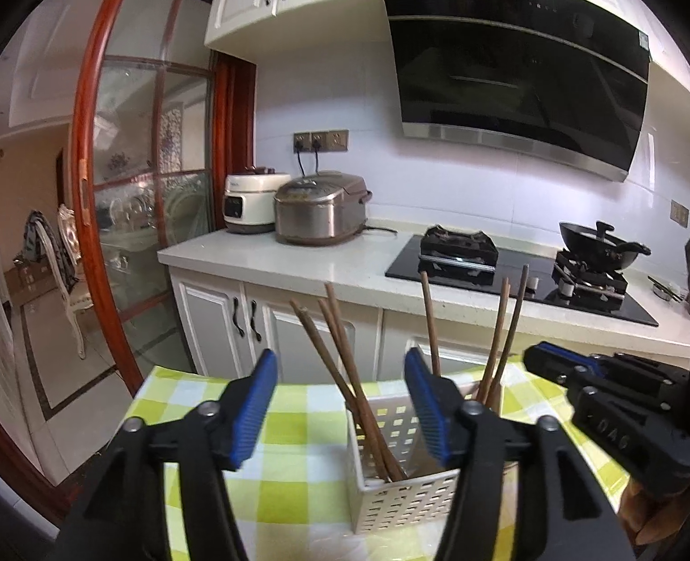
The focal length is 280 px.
Input: how far away is the spot at pixel 322,133 from the camera in this shot
[cm] Tell me briefly.
Output: Looks like 104.9 centimeters.
Input: So which is further, the spot at pixel 172,263 or the white slotted basket at 405,498? Tell me briefly.
Output: The spot at pixel 172,263 is further.
Input: Is it the spot at pixel 420,388 or the spot at pixel 251,251 that's farther from the camera? Tell me briefly.
Output: My answer is the spot at pixel 251,251.
Input: Which one is more in the foreground, the spot at pixel 415,319 or the spot at pixel 291,392? Tell me briefly.
Output: The closer one is the spot at pixel 291,392.
Input: Distance from camera to the spot at pixel 516,166: does it exceed 55 centimeters?
Output: Yes
